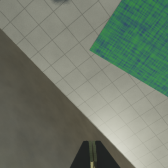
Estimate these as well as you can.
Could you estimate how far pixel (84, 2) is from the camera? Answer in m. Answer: 0.21m.
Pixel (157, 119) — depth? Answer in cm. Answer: 27cm.
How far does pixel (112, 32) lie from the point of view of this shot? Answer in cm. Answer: 22cm.
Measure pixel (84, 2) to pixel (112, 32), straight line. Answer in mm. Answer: 42mm.
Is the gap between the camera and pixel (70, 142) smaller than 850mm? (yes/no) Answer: Yes.
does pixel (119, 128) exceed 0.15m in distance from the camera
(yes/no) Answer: Yes.
